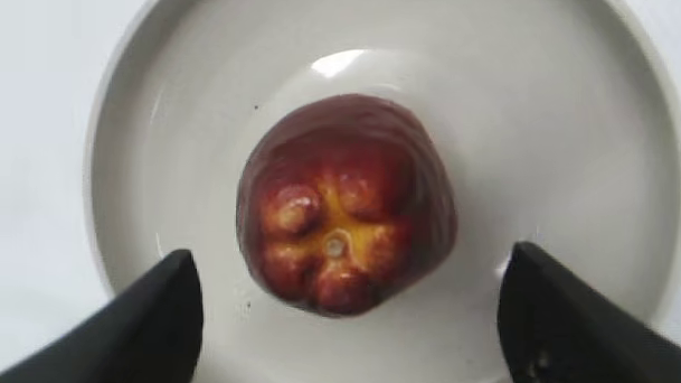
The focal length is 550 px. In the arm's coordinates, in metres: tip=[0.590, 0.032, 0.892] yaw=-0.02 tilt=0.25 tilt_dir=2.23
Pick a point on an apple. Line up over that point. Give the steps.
Apple: pixel (344, 203)
Going straight down, the gripper lands at: (370, 245)
Offset right in the picture ~ -0.007 m
Offset up in the picture ~ 0.012 m
Picture right, in the arm's axes = (cos(yaw), sin(yaw)) = (cos(-0.02), sin(-0.02)) = (1.000, -0.020)
Picture up, in the arm's axes = (-sin(yaw), cos(yaw)) = (0.020, 1.000)
Move = offset right * picture right + offset up * picture up = -0.007 * (1.000, -0.020) + 0.012 * (0.020, 1.000) = (-0.007, 0.012) m
New position = tip + move = (0.590, 0.032) + (-0.007, 0.012) = (0.583, 0.044) m
Distance to move = sqrt((-0.007)**2 + 0.012**2) = 0.014 m
Lined up before moving (within 0.02 m)? 0.014 < 0.02, so yes
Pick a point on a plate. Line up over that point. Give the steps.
Plate: pixel (582, 96)
Going straight down, the gripper lands at: (370, 245)
Offset right in the picture ~ 0.070 m
Offset up in the picture ~ 0.034 m
Picture right, in the arm's axes = (cos(yaw), sin(yaw)) = (cos(-0.02), sin(-0.02)) = (1.000, -0.020)
Picture up, in the arm's axes = (-sin(yaw), cos(yaw)) = (0.020, 1.000)
Move = offset right * picture right + offset up * picture up = 0.070 * (1.000, -0.020) + 0.034 * (0.020, 1.000) = (0.071, 0.033) m
New position = tip + move = (0.590, 0.032) + (0.071, 0.033) = (0.661, 0.065) m
Distance to move = sqrt(0.071**2 + 0.033**2) = 0.078 m
Lined up before moving (within 0.02 m)? 0.078 >= 0.02, so no
